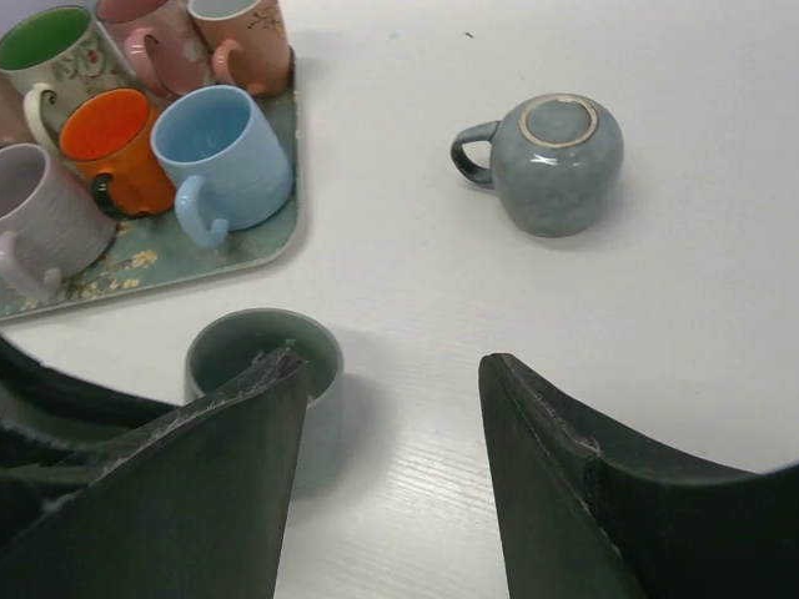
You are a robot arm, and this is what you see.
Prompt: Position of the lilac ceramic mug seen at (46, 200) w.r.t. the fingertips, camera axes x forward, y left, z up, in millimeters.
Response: (293, 292, 98)

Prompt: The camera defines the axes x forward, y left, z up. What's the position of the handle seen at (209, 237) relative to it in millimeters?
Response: (438, 157, 48)

